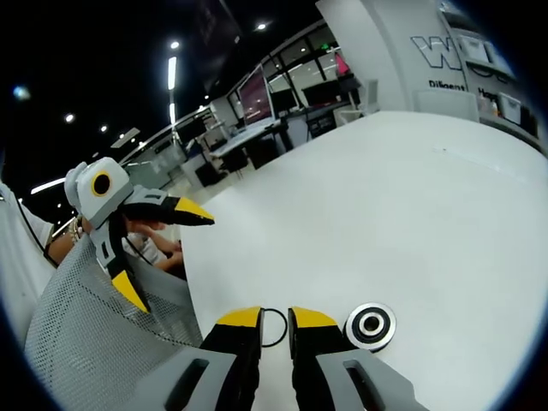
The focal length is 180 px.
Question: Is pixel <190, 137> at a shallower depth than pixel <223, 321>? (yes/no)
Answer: no

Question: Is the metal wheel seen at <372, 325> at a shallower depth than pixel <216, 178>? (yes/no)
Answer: yes

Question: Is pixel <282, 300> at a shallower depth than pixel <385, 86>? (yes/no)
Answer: yes

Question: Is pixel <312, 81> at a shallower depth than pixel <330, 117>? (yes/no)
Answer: no

